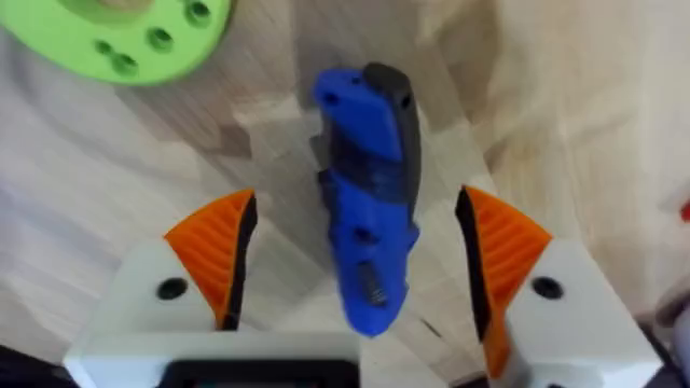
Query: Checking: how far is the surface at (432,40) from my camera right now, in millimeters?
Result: Approx. 194 mm.
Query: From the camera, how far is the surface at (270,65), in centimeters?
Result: Approx. 19.1 cm.
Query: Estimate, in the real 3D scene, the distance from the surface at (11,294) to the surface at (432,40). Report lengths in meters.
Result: Approx. 0.319 m.
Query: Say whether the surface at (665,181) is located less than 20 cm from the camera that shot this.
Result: No.
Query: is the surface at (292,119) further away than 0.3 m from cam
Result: No.
